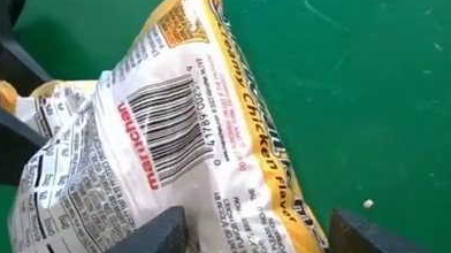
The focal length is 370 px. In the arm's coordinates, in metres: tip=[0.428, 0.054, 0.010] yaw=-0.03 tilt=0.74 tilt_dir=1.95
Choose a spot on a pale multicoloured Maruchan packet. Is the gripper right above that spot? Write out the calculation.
Pale multicoloured Maruchan packet: pixel (160, 131)
Where the gripper would land: (264, 229)
Error right in the picture ≈ -0.026 m
Error up in the picture ≈ 0.027 m
Picture right, in the arm's axes = (cos(yaw), sin(yaw)) = (cos(-0.03), sin(-0.03)) = (1.000, -0.030)
Picture up, in the arm's axes = (-sin(yaw), cos(yaw)) = (0.030, 1.000)
Move = error right × picture right + error up × picture up = -0.026 × (1.000, -0.030) + 0.027 × (0.030, 1.000) = (-0.025, 0.028) m
Goal = tip + move = (0.428, 0.054) + (-0.025, 0.028) = (0.403, 0.082) m
Distance to move = √((-0.025)² + 0.028²) = 0.038 m
Lined up (within 0.02 m)? 0.038 ≥ 0.02, so no
